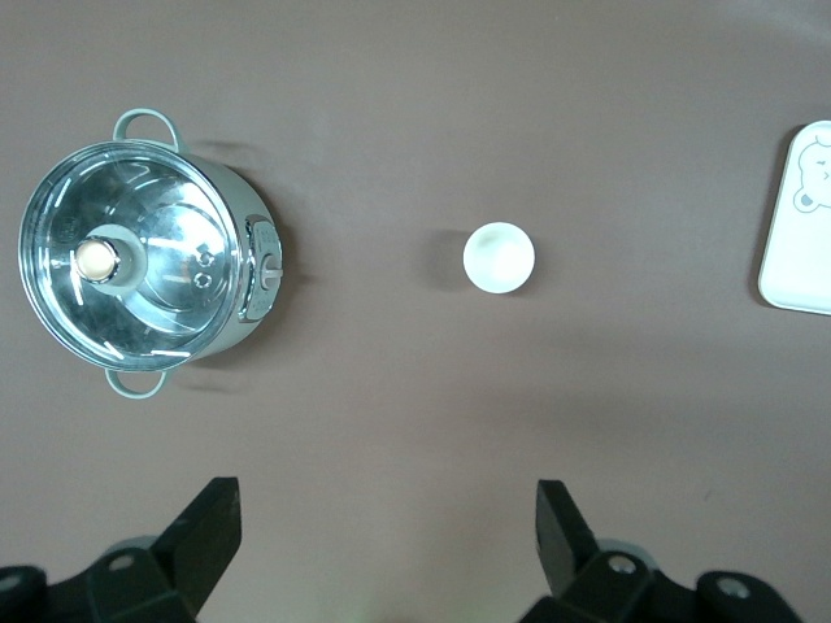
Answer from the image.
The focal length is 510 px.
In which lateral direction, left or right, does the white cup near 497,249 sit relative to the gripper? Going by the photo, right.
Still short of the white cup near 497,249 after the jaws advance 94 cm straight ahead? no
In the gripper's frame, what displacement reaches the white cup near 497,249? Move the gripper 9.9 cm to the right, 10.3 cm up and 42.2 cm forward.
